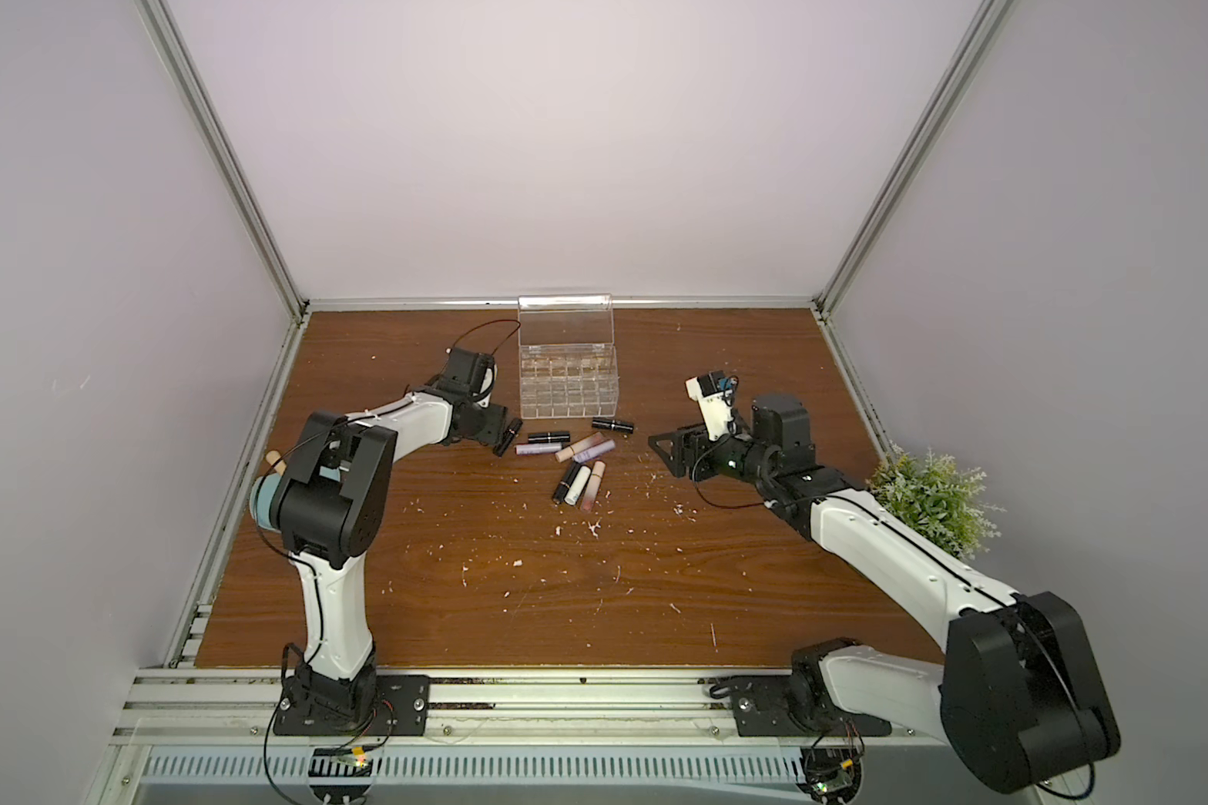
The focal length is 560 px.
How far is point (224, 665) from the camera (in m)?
0.789
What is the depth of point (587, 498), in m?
0.935
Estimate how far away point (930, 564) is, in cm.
48.7
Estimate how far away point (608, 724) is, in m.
0.739
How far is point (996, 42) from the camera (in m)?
0.819
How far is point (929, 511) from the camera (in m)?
0.744
